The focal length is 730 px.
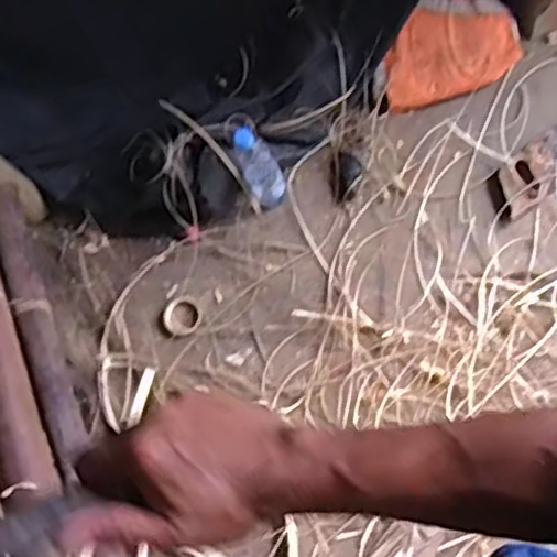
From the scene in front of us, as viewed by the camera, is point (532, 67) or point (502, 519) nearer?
point (502, 519)

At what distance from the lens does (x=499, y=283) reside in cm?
135.8

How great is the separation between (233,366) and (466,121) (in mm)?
676

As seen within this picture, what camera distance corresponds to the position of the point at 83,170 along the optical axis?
1.598 m

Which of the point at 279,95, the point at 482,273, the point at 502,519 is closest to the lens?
the point at 502,519

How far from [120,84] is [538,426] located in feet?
4.535

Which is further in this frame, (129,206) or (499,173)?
(129,206)

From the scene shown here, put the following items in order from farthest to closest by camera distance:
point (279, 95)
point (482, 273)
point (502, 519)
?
point (279, 95) > point (482, 273) > point (502, 519)

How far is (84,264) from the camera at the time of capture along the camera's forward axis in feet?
5.137

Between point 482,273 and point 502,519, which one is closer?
point 502,519

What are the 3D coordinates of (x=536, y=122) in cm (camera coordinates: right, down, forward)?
(53.4, -32.2, 145.2)

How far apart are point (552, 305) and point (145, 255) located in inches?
32.01

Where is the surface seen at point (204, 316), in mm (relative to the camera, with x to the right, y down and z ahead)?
(-137, 78, 1494)

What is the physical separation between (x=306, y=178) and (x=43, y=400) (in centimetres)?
64.2

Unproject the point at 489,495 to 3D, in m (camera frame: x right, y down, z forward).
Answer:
(0.121, 0.125, 0.397)

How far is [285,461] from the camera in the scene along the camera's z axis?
0.433m

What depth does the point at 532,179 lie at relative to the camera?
1.395 metres

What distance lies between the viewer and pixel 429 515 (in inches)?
16.39

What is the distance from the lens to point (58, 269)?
1.618 m

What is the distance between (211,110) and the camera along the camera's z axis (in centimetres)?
157.2

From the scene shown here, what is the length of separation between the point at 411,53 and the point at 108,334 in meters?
0.827

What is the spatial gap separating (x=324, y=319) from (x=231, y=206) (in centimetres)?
29.8

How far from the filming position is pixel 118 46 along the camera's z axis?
1580mm
